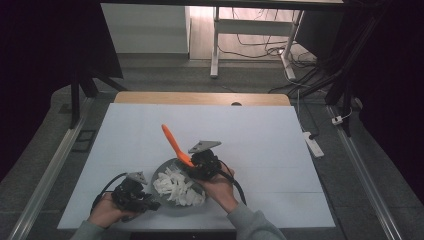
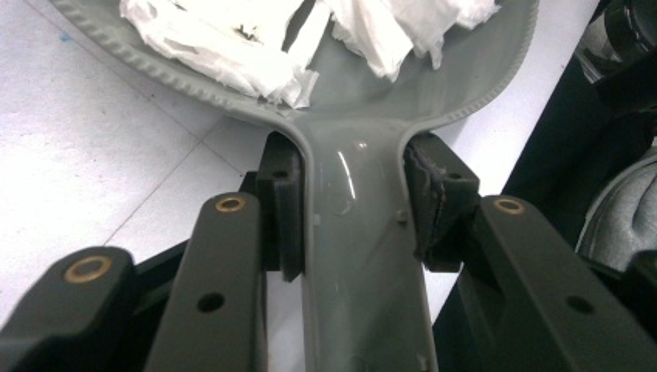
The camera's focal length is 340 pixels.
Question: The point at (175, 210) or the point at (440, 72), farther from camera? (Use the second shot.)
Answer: the point at (440, 72)

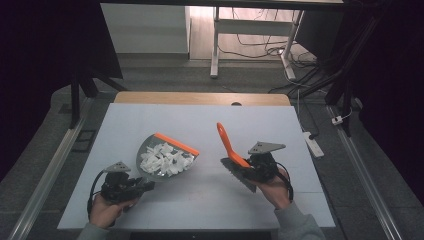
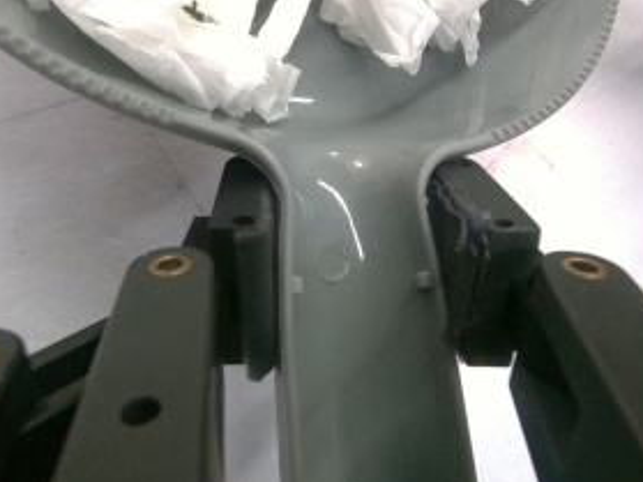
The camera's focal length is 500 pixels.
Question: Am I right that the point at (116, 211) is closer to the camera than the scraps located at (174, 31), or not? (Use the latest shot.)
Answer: no

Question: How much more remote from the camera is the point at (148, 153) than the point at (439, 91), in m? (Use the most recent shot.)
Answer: approx. 0.039 m

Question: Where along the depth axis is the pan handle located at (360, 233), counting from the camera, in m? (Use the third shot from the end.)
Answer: approx. 0.088 m

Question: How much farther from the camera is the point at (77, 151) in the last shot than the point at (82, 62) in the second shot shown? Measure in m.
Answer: 0.053 m

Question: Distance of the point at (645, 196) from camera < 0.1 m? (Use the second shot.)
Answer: no

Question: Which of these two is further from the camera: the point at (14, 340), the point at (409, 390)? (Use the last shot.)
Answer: the point at (409, 390)

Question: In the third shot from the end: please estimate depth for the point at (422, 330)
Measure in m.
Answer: approx. 0.079 m

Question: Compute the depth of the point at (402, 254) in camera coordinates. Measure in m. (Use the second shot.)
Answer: approx. 0.087 m

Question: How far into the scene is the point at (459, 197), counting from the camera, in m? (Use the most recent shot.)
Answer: approx. 0.090 m

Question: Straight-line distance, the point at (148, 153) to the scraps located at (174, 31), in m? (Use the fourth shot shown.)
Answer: approx. 0.075 m

